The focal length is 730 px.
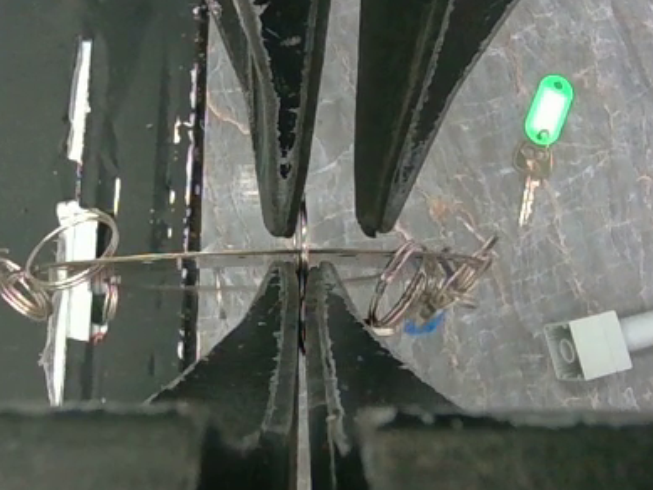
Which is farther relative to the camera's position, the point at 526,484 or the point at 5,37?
the point at 5,37

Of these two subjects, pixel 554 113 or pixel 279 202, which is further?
pixel 554 113

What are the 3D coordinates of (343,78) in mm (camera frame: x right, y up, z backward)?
(10, 99, -426)

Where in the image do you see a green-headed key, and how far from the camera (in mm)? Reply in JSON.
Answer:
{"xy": [549, 111], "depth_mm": 441}

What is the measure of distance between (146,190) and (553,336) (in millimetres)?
242

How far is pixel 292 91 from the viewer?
11.8 centimetres

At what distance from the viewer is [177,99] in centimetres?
40.4

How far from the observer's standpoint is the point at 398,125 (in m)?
0.130

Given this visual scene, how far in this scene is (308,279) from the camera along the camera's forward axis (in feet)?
0.441

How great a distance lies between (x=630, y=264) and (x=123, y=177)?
30.0cm

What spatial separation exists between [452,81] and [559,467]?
97 millimetres

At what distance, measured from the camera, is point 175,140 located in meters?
0.400

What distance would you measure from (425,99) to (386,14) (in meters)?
0.021

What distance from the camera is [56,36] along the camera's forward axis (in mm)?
395

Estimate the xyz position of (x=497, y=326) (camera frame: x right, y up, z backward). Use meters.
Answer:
(0.097, -0.045, -0.417)

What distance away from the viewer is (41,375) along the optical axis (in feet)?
1.202

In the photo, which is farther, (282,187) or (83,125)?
(83,125)

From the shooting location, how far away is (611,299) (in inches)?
17.04

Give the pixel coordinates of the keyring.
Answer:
(192, 255)
